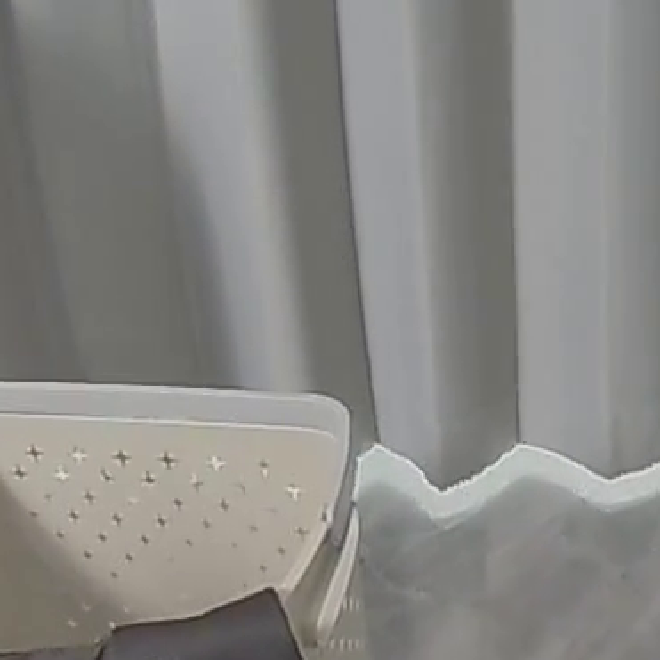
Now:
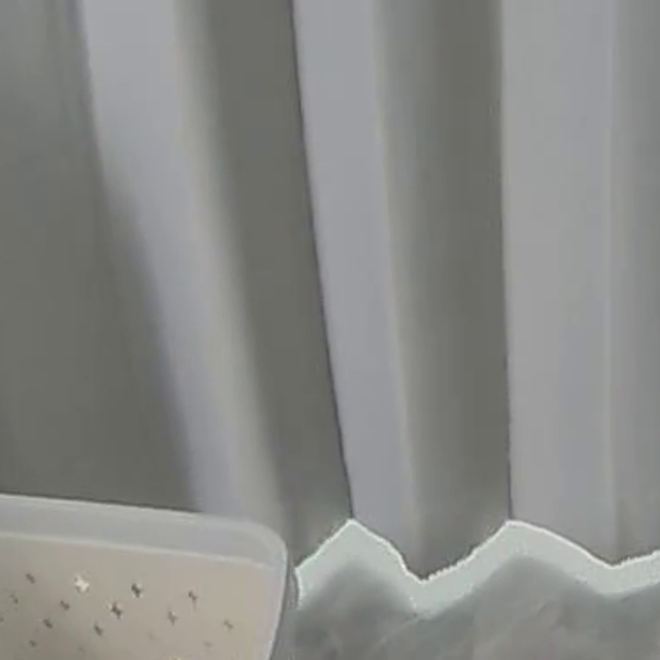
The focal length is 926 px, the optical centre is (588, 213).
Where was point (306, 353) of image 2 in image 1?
[343, 293]
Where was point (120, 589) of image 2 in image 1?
[203, 464]
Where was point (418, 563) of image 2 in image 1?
[439, 477]
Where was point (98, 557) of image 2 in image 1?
[186, 433]
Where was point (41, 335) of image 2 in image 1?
[108, 277]
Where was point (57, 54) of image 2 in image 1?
[129, 30]
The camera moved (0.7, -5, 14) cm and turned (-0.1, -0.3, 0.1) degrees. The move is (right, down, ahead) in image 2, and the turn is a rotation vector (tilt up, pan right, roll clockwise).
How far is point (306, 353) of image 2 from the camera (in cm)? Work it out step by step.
Same point in image 1: (343, 293)
Lens distortion: too large to triangulate
Depth: about 90.1 cm
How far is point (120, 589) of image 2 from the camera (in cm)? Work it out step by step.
Same point in image 1: (203, 464)
Lens distortion: too large to triangulate
Depth: about 52.5 cm
